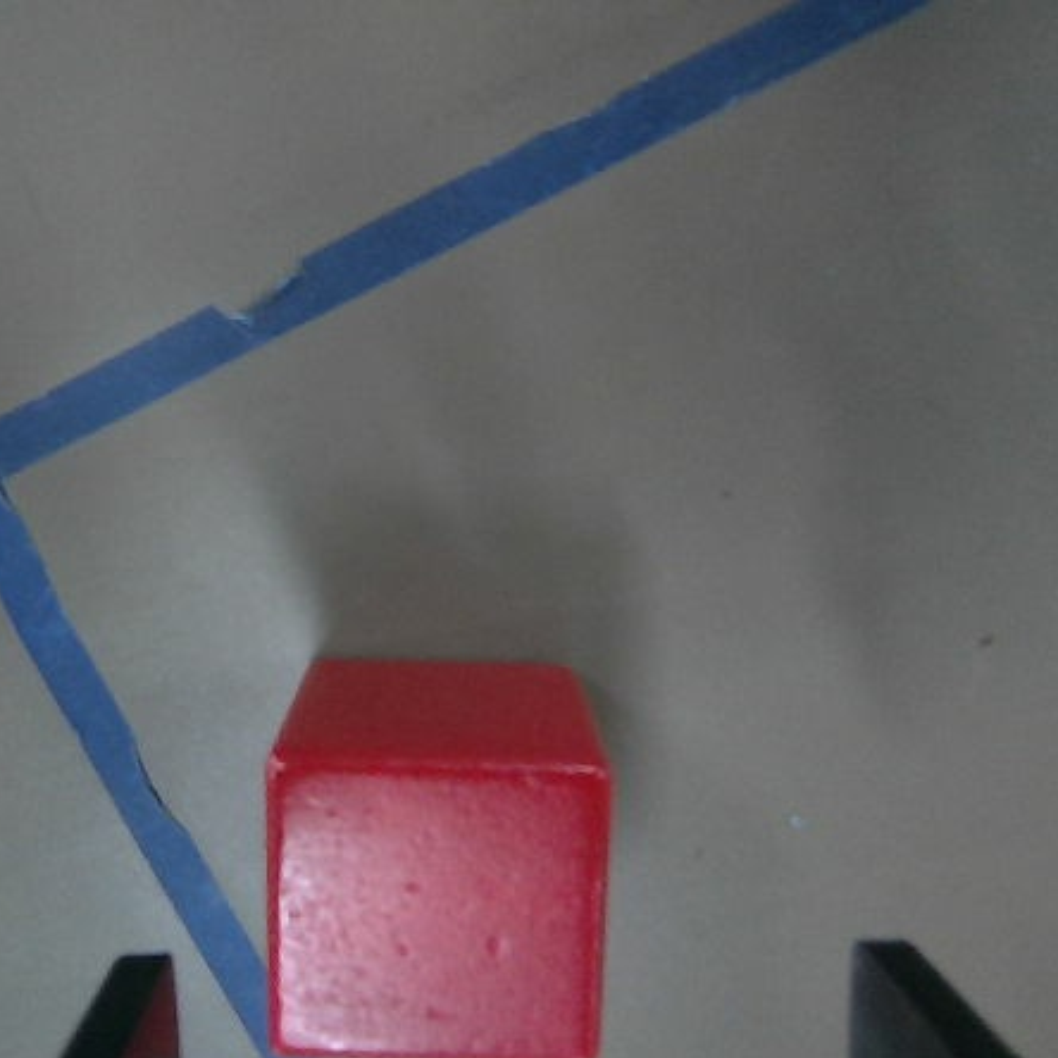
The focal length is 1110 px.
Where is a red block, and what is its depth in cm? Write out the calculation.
Pixel: (437, 792)
Opposite edges: (270, 856), (605, 867)
Size in pixels = √((605 - 270)² + (867 - 856)²) = 335 px
Real size ≈ 4.9 cm
Distance = focal length · real size / size in pixels = 1110 · 4.9 / 335 = 16.2 cm
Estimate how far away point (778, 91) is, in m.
0.182
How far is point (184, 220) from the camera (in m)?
0.189
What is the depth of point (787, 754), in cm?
20.5
